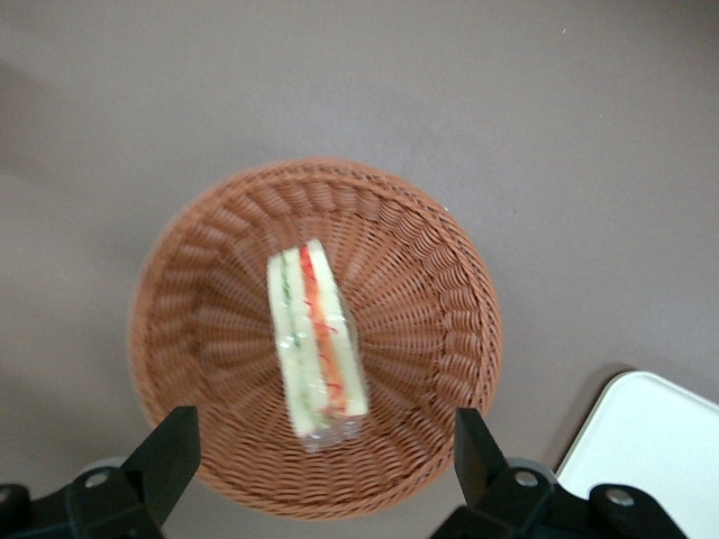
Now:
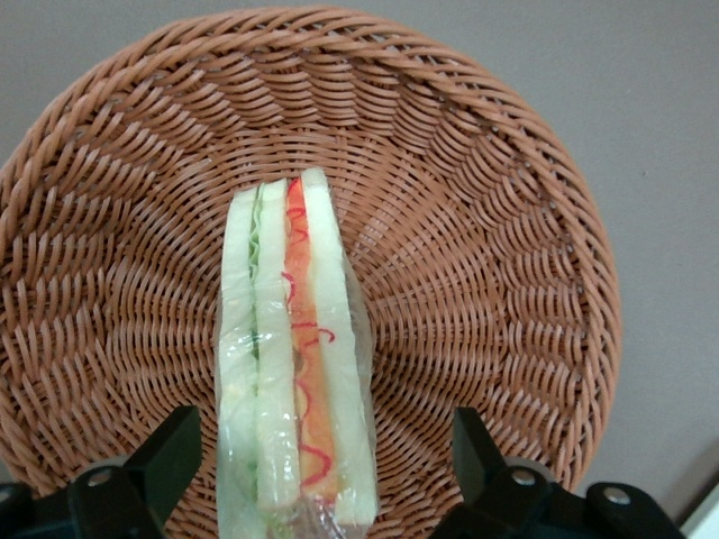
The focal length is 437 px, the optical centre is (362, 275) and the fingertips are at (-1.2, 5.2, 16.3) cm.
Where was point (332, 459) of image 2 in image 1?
[342, 387]
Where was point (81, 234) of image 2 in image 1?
[182, 294]
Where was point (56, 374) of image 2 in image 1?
[173, 378]
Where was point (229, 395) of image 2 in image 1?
[288, 366]
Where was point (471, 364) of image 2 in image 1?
[424, 342]
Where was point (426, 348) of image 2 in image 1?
[394, 336]
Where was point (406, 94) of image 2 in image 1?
[360, 194]
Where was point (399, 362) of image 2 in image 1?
[379, 346]
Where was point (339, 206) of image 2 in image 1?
[331, 257]
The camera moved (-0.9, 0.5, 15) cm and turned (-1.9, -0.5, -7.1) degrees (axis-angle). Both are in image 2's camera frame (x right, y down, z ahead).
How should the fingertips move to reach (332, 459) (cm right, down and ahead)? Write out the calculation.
Same point in image 1: (342, 387)
Lens distortion: small
With the camera's turn undone = (342, 387) rotated by (1.9, 0.5, 7.1) degrees = (333, 369)
Disparity in y = 369 - 459 = -90 px
Pixels from centre = 369 - 275 = 94 px
Depth = (focal length * move down - pixels from centre * move ahead) / disparity = (437 * 0.5 - 94 * 15) / (-90) = (218.5 - 1410) / (-90) = -1191.5 / (-90) = 13.2 cm
Right of the camera = (x - centre x) * depth / focal length = (332 - 362) * 13.2 / 437 = -0.9 cm
Down from the camera = (y - centre y) * depth / focal length = (459 - 275) * 13.2 / 437 = 5.6 cm
From the fingertips = (right, down, depth) - fingertips = (-0.9, 5.6, 13.2) - (-1.2, 5.2, 16.3) = (0.3, 0.4, -3.1) cm
Would the fingertips close on that exact spot? maybe
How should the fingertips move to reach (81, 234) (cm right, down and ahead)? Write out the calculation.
Same point in image 1: (182, 294)
Lens distortion: small
With the camera's turn undone = (182, 294) rotated by (1.9, 0.5, 7.1) degrees = (186, 257)
Disparity in x = 186 - 81 = 105 px
Pixels from centre = 186 - 362 = -176 px
Depth = (focal length * move right - pixels from centre * move ahead) / disparity = (437 * (-0.9) - (-176) * 15) / 105 = (-393.3 - (-2640)) / 105 = 2246.7 / 105 = 21.4 cm
Right of the camera = (x - centre x) * depth / focal length = (81 - 362) * 21.4 / 437 = -13.8 cm
Down from the camera = (y - centre y) * depth / focal length = (234 - 275) * 21.4 / 437 = -2.0 cm
From the fingertips = (right, down, depth) - fingertips = (-13.8, -2.0, 21.4) - (-1.2, 5.2, 16.3) = (-12.6, -7.2, 5.1) cm
Would the fingertips close on that exact spot? no
